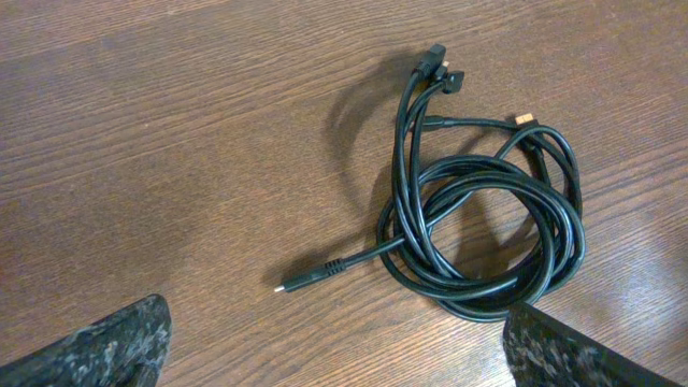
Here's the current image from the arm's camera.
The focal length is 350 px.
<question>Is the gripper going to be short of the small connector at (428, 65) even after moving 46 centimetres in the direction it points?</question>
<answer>No</answer>
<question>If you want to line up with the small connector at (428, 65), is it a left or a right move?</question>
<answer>right</answer>
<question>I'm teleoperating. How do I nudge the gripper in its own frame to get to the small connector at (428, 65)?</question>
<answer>Right 5.9 centimetres, up 4.6 centimetres, forward 18.9 centimetres</answer>
